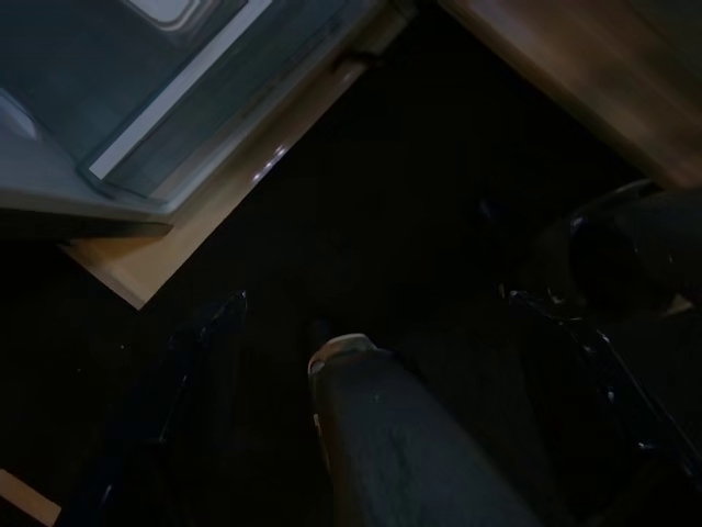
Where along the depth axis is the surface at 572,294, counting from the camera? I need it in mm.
around 356mm

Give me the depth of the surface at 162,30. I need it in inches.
around 11.7in

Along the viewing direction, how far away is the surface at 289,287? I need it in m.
around 0.672m

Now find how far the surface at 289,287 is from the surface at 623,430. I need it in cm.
around 62.2cm

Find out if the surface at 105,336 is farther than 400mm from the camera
yep

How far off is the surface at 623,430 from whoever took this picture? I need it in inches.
around 2.6in

